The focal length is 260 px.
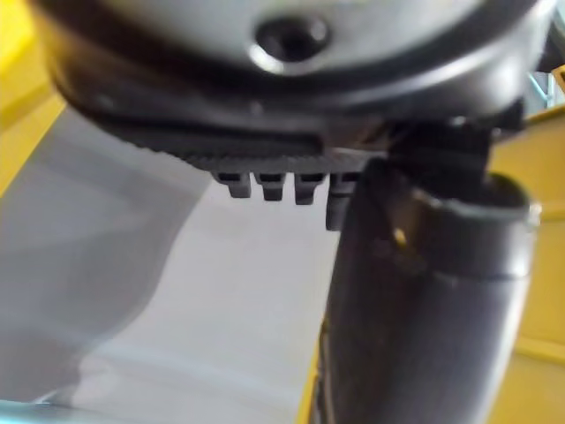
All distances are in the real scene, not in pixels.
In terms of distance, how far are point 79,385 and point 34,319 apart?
0.240 ft

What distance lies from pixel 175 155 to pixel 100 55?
0.078ft

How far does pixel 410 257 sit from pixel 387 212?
0.033 feet

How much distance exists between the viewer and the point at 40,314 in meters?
0.19

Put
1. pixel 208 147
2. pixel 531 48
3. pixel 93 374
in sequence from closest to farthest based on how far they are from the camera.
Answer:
pixel 531 48 → pixel 208 147 → pixel 93 374

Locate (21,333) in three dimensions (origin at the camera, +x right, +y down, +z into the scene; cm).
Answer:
(-19.6, 7.7, 18.2)

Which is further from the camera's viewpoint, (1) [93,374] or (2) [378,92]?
(1) [93,374]

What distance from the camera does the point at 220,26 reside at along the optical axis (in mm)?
44

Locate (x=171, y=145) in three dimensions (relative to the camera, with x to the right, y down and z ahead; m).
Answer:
(-0.029, -0.019, 0.061)

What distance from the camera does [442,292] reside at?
1.79 inches

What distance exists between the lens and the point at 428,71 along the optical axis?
45mm

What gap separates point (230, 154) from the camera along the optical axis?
0.212 ft

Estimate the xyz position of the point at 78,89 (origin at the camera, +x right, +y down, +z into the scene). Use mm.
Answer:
(-43, -27, 51)

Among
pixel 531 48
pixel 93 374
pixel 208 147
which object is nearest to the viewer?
pixel 531 48

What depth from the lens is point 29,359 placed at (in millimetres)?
183

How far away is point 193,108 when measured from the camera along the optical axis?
0.05m

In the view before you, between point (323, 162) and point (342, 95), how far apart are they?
2.3cm

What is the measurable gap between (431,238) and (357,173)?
4.4cm

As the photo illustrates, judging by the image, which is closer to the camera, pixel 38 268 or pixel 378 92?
pixel 378 92

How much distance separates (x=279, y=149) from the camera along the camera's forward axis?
6.1 centimetres

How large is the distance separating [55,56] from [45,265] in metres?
0.21

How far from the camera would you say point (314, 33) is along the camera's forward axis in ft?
0.14

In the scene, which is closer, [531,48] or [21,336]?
[531,48]
